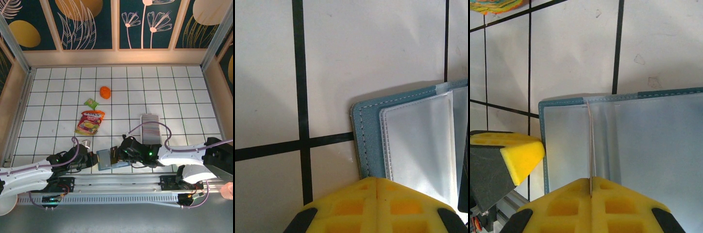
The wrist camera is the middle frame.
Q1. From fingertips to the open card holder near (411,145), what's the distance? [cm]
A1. 2.9

